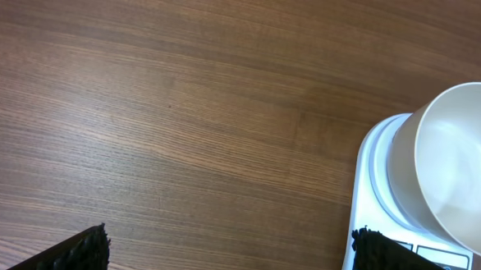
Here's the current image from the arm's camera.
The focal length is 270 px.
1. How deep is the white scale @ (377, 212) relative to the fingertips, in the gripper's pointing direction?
17.2 cm.
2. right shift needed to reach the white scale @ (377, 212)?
Yep.
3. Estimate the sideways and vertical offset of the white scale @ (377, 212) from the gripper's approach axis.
Right: 16.1 cm and down: 12.9 cm.
